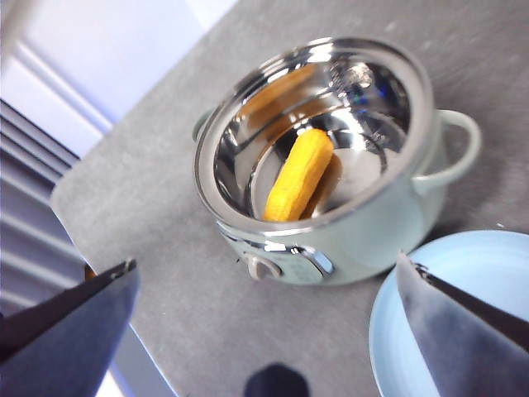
Prompt: How far does the TCP still need to travel forward to reach the level of the corn near (311,152)?
Response: Around 27 cm to go.

Prompt: Fingertips: closer than 10 cm to the plate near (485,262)? (Y/N)
Response: N

Prompt: is the corn near (311,152) on the gripper's right side
(Y/N)
Response: Y

